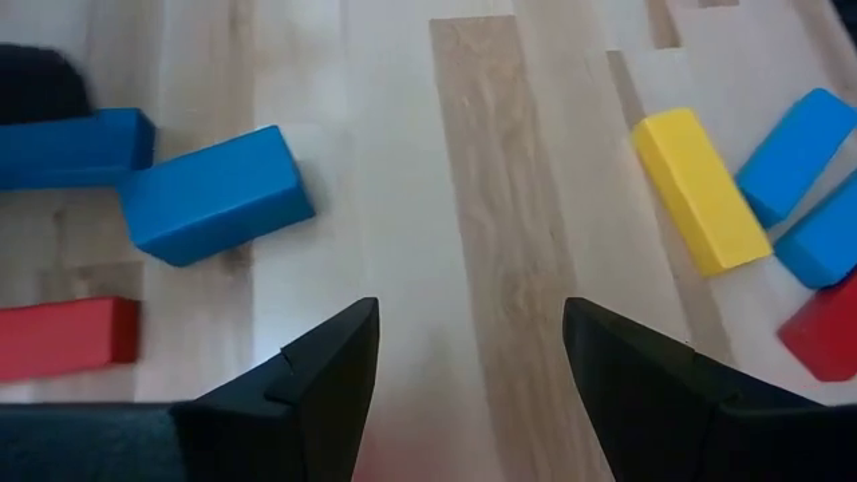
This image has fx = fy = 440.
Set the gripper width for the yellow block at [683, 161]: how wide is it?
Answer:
It measures about 2.9cm.
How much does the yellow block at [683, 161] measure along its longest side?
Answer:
It comes to about 7.3cm.
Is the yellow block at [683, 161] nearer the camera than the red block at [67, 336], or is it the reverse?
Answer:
Going with the red block.
